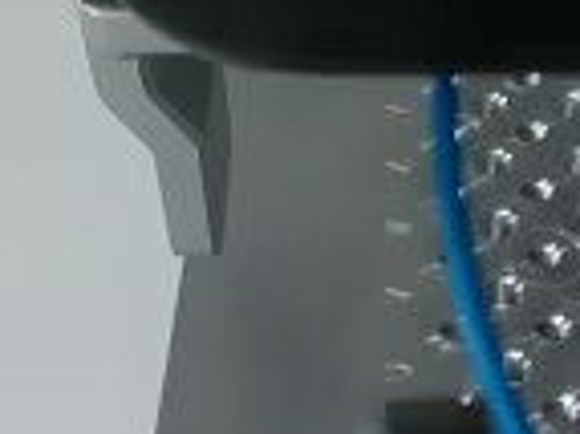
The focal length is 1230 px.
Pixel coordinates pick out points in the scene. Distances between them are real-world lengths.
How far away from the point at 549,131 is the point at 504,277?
0.156ft

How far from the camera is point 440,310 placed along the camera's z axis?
268 mm

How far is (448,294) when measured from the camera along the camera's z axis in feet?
0.886

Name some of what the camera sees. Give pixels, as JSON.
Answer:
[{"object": "cable", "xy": [472, 310]}]

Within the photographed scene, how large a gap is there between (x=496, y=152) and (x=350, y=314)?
60mm

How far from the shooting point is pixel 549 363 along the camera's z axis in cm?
25.5

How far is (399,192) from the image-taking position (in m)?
0.292

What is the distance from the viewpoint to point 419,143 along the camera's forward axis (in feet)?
0.991

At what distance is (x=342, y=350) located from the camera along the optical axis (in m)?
0.264

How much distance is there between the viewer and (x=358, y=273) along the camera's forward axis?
27.7 cm

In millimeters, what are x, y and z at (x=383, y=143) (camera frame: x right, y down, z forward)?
(23, -18, 303)

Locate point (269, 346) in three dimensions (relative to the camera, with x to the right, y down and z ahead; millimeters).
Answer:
(-4, 28, 266)

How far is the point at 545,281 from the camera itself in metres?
0.269
